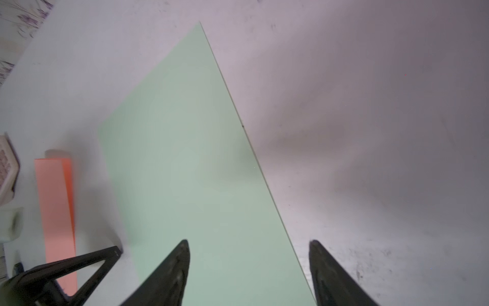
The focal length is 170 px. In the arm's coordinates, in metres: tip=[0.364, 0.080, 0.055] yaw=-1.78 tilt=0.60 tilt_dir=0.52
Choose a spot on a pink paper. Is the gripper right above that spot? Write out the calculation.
Pink paper: pixel (50, 172)
Where the gripper would land: (273, 215)
Error right in the picture: about -0.400 m
Error up in the picture: about 0.006 m
Picture right, in the arm's axes = (cos(yaw), sin(yaw)) = (cos(-1.78), sin(-1.78)) = (-0.208, -0.978)
Picture up, in the arm's axes = (-sin(yaw), cos(yaw)) = (0.978, -0.208)
Move = error right * picture right + error up * picture up = -0.400 * (-0.208, -0.978) + 0.006 * (0.978, -0.208) = (0.089, 0.390) m
New position = tip + move = (0.364, 0.080) + (0.089, 0.390) = (0.453, 0.470) m
Distance to move = sqrt(0.089^2 + 0.390^2) = 0.400 m
Lined up (within 0.02 m)? 0.400 >= 0.02, so no
